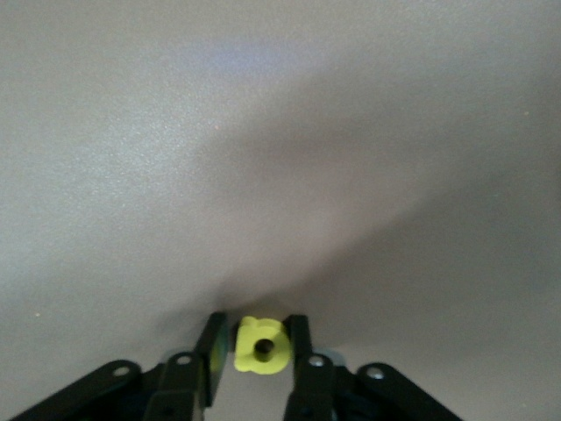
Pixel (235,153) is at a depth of 5.5 in.
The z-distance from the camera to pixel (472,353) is 6.2 in.
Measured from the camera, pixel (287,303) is 6.0 in away.
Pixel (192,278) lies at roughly 6.0 in from the camera.
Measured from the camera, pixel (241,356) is 5.7 in away.
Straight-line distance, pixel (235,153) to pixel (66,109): 2.8 in.
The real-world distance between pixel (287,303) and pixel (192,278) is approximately 1.7 in.
